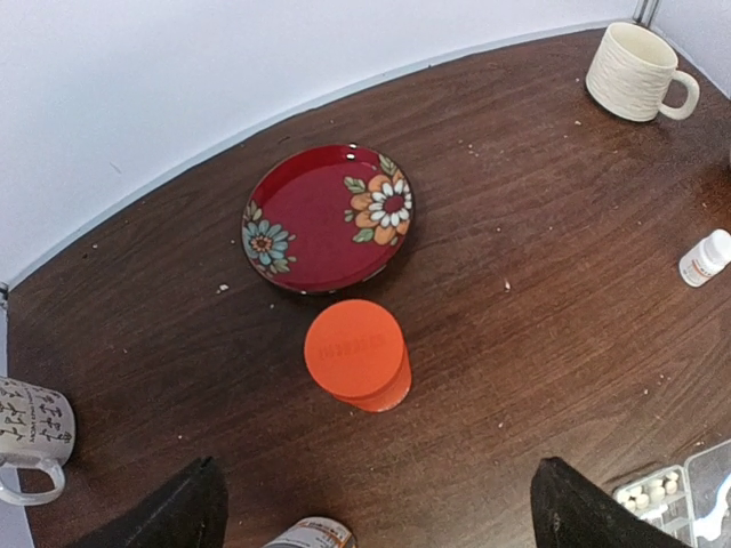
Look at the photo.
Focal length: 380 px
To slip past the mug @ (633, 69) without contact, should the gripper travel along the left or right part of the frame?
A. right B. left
B.
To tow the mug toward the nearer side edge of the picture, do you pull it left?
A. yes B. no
B.
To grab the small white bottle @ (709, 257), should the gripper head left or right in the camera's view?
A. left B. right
B.
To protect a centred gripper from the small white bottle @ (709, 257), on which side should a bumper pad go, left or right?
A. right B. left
A.
